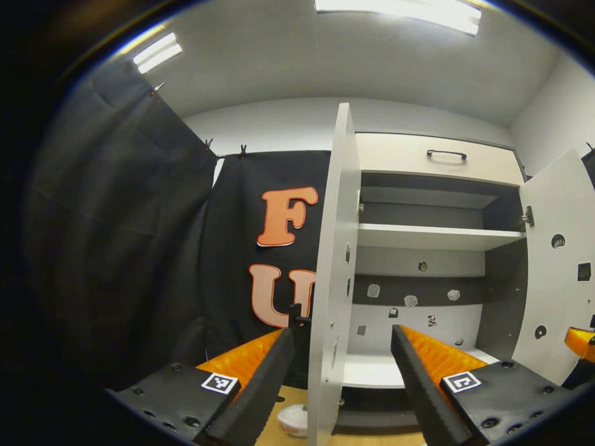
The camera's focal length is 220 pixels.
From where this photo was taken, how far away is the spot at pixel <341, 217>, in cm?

26.0 cm.

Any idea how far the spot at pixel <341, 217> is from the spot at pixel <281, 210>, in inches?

28.6 in.

